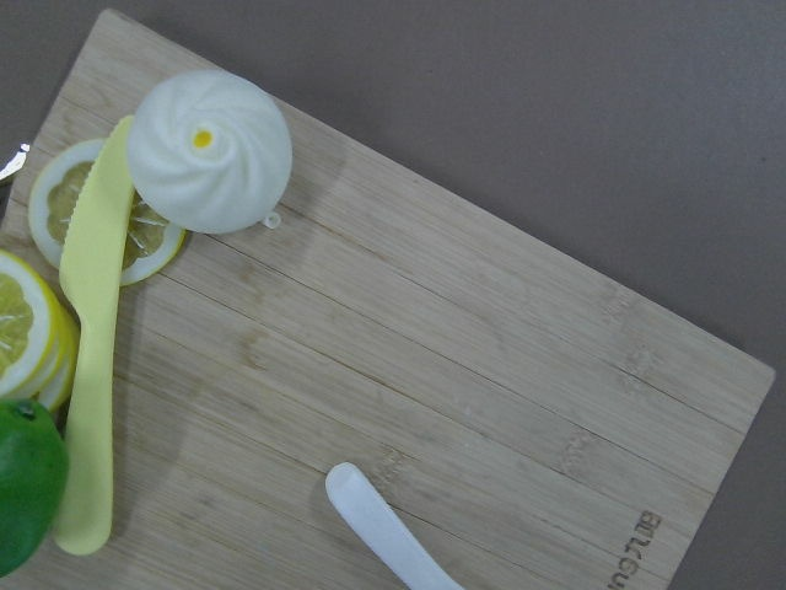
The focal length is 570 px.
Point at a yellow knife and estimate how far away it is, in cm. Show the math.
Location: (92, 369)
Edge pixels: (75, 555), (102, 147)
Size in the image = √((102 − 75)² + (555 − 147)²) = 409 px
Actual size ≈ 15.8 cm
Depth = focal length × actual size ÷ size in the image = 570 × 15.8 ÷ 409 = 22.0 cm
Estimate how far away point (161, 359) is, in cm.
22.9
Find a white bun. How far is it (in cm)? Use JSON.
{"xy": [211, 150], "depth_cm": 19.0}
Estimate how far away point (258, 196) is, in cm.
20.4
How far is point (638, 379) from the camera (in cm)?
25.2
